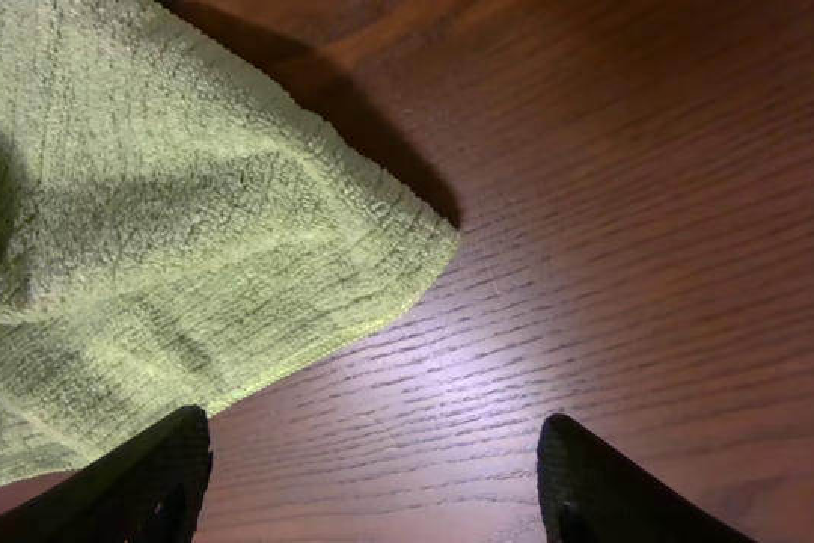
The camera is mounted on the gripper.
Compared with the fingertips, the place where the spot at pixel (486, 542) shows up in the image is lower.
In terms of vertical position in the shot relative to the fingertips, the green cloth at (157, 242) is further up.
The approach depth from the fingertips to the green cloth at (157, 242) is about 7.7 cm.
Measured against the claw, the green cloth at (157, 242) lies left.
